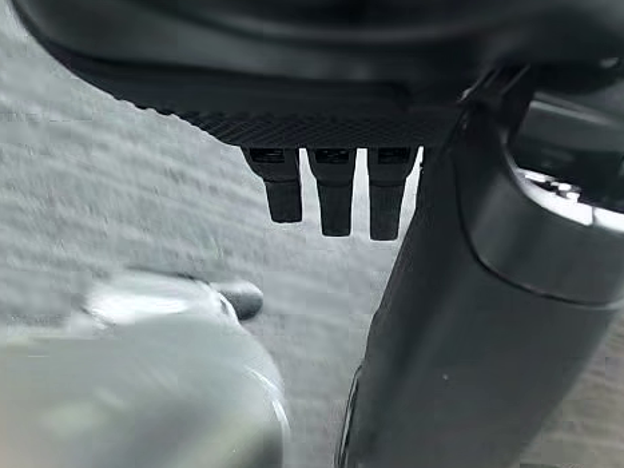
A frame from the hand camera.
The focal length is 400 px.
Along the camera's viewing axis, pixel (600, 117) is 5cm out.
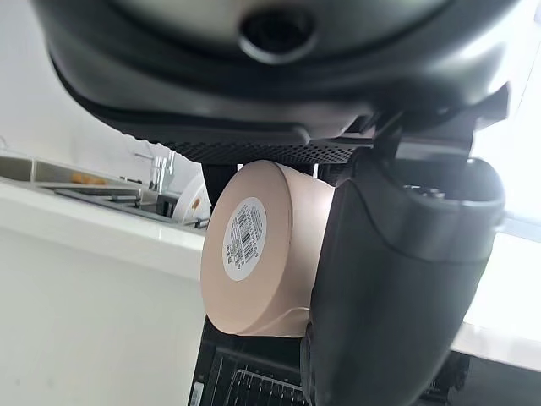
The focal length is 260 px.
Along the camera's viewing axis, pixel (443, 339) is 6cm out.
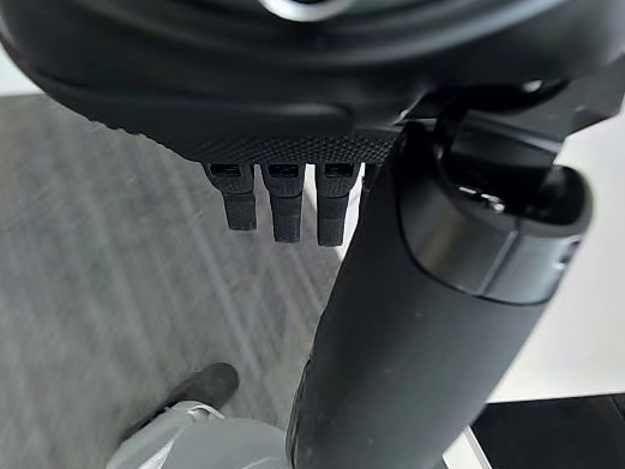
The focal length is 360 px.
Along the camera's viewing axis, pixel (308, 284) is 69cm out.
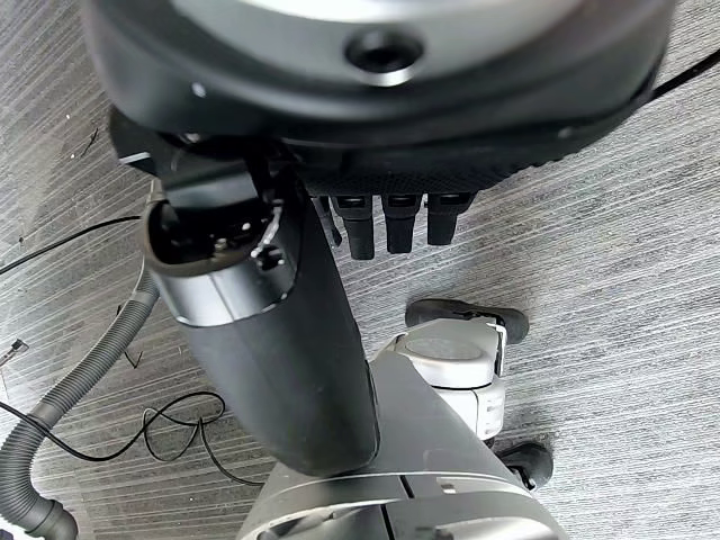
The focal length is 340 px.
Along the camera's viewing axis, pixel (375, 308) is 59cm out.
